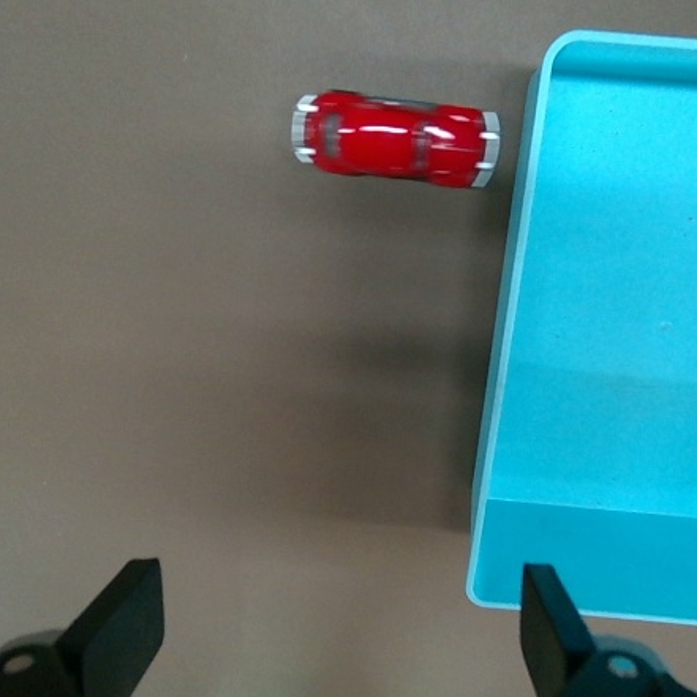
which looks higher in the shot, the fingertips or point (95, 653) the fingertips
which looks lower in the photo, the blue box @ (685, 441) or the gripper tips the gripper tips
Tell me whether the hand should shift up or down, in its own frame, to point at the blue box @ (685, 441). down
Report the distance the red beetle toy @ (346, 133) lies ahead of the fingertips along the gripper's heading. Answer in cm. 18.1cm
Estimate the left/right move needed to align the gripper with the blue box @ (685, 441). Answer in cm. right: 22.7cm
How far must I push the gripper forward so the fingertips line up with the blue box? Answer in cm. 27.0cm
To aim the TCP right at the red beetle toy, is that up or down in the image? up
